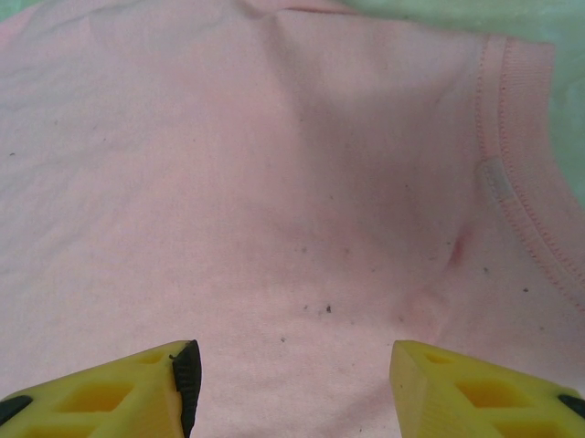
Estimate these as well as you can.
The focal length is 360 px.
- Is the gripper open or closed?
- Open
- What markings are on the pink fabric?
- Small dark specks
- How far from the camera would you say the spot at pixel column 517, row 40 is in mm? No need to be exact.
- 151mm
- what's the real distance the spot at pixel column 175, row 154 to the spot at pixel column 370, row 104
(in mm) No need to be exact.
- 114mm
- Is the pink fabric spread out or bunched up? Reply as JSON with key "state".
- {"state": "spread out"}
